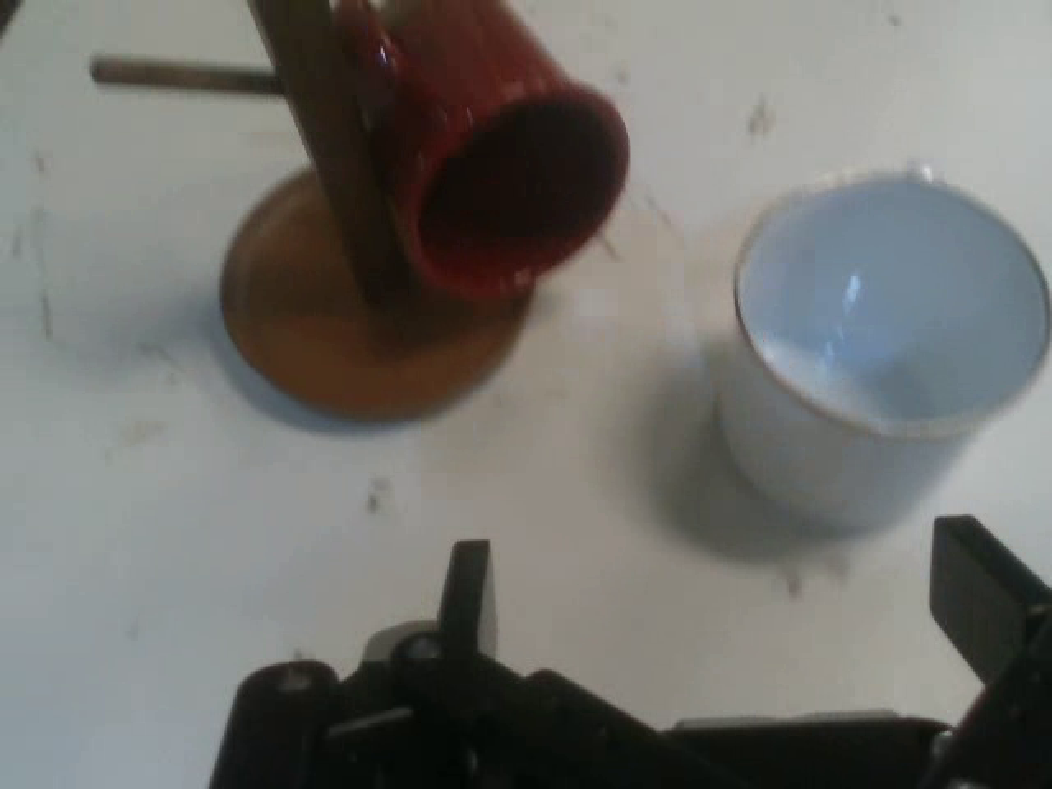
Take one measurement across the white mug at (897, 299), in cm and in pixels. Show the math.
Actual size ~ 13.7 cm
Opposite edges: (738, 466), (986, 207)
Size in the image = sqrt((986 - 738)**2 + (466 - 207)**2) = 359 px
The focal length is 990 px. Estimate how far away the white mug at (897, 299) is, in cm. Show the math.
Distance from the camera = focal length * actual size / size in the image = 990 * 13.7 / 359 = 37.8 cm
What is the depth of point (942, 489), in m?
0.41
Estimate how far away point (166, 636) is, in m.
0.40
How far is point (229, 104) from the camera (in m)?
0.54
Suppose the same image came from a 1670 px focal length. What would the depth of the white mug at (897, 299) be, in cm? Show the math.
Distance from the camera = focal length * actual size / size in the image = 1670 * 13.7 / 359 = 63.7 cm
